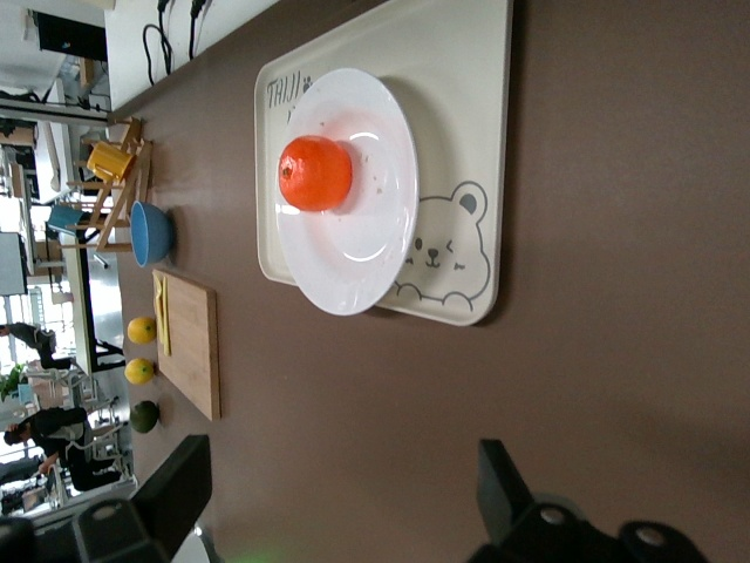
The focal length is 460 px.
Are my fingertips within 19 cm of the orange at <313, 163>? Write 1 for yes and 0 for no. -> 0
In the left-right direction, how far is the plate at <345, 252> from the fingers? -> Left by 2.1 cm.
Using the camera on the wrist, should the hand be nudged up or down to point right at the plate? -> Up.
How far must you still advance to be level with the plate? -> Around 32.4 cm.
